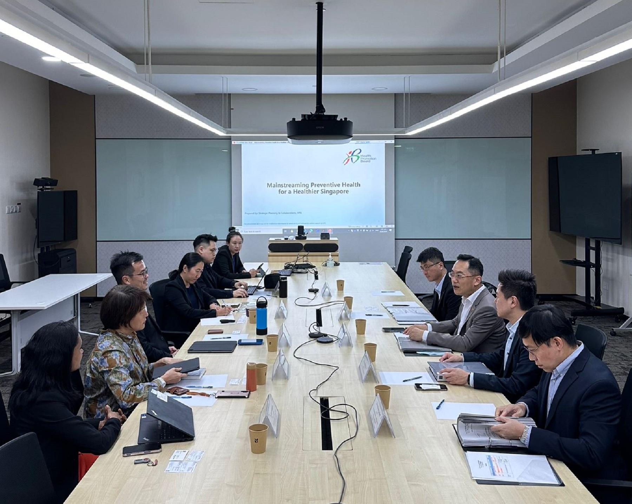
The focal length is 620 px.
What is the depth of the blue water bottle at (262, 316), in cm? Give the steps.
Edges: (261, 296), (261, 335)
Physical size parallel to the image plane ≈ 27.2 cm
Size in the image = 335 − 296 = 39 px
Depth = focal length × physical size ÷ size in the image = 620 × 27.2 ÷ 39 = 432.4 cm
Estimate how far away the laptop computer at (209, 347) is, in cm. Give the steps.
Edges: (189, 347), (236, 346)
Physical size parallel to the image plane ≈ 30.4 cm
Size in the image = √((236 − 189)² + (347 − 346)²) = 47 px
Depth = focal length × physical size ÷ size in the image = 620 × 30.4 ÷ 47 = 401.0 cm
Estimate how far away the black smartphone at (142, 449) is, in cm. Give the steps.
Edges: (122, 451), (161, 446)
Physical size parallel to the image plane ≈ 16.0 cm
Size in the image = √((161 − 122)² + (451 − 446)²) = 39 px
Depth = focal length × physical size ÷ size in the image = 620 × 16.0 ÷ 39 = 254.4 cm
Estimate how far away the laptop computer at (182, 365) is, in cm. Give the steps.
Edges: (152, 374), (199, 363)
Physical size parallel to the image plane ≈ 27.3 cm
Size in the image = √((199 − 152)² + (374 − 363)²) = 48 px
Depth = focal length × physical size ÷ size in the image = 620 × 27.3 ÷ 48 = 352.6 cm
